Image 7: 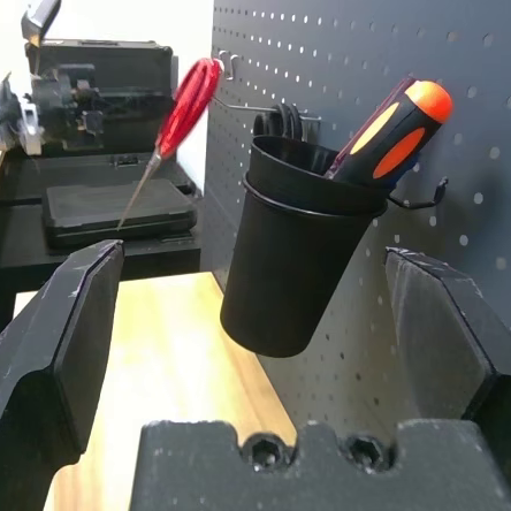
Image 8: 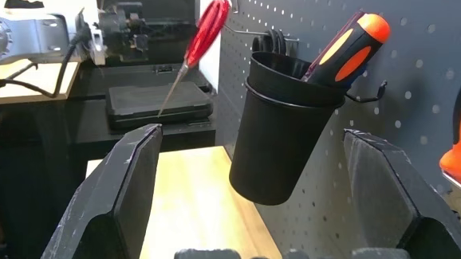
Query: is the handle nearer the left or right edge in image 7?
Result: right
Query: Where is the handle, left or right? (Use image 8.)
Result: right
